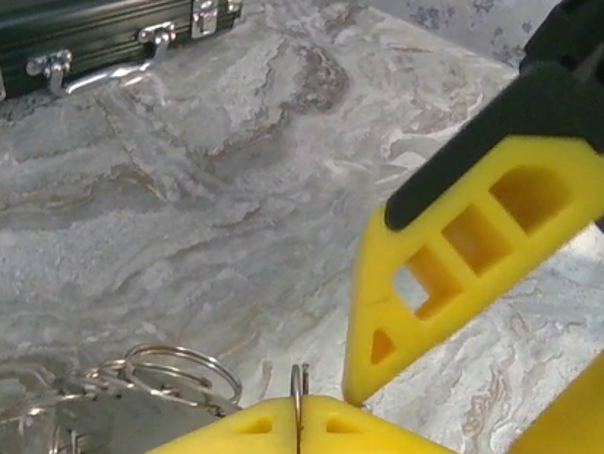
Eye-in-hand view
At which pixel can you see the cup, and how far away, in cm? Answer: I don't see the cup anywhere in the frame.
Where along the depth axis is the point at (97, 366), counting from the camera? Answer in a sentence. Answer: It's roughly 30.1 cm from the lens.
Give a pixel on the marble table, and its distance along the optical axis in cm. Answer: (250, 201), 40.7 cm
